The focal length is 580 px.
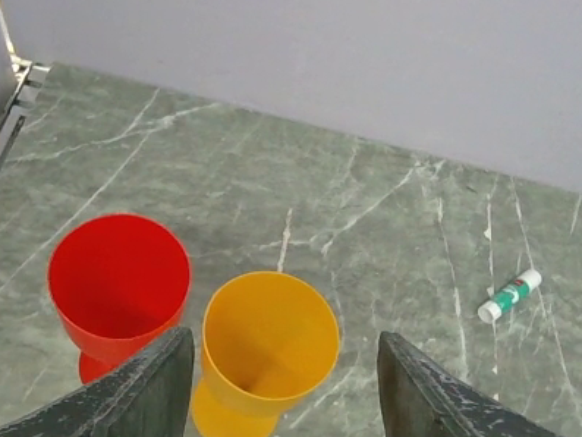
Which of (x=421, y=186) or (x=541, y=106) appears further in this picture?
(x=421, y=186)

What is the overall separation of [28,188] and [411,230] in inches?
15.05

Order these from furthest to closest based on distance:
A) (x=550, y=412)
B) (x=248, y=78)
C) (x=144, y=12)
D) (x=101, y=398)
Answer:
1. (x=248, y=78)
2. (x=144, y=12)
3. (x=550, y=412)
4. (x=101, y=398)

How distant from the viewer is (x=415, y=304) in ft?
1.848

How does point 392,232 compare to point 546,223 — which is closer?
point 392,232

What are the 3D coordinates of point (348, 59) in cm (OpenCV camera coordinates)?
(5.6, -15.6, 58.2)

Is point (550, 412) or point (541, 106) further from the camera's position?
point (541, 106)

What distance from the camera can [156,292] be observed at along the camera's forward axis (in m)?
0.407

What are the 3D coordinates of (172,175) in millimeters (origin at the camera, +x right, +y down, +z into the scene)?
(-119, -42, 583)

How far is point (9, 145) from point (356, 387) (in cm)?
40.9

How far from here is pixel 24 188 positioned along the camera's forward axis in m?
0.541

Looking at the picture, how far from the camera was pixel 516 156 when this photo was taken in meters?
0.661

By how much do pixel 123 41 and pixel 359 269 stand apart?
332 millimetres

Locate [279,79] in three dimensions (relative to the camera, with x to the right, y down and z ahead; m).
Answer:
(-0.012, -0.143, 0.615)

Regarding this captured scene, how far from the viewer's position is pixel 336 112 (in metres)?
0.641

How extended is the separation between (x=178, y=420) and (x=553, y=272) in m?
0.582

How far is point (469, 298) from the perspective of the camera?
580 millimetres

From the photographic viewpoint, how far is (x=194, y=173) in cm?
59.0

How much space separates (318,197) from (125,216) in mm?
281

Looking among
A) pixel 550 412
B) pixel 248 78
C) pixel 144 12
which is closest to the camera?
pixel 550 412

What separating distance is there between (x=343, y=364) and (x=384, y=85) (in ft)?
0.942

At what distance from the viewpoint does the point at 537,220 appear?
2.151ft

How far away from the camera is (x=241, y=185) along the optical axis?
0.595m
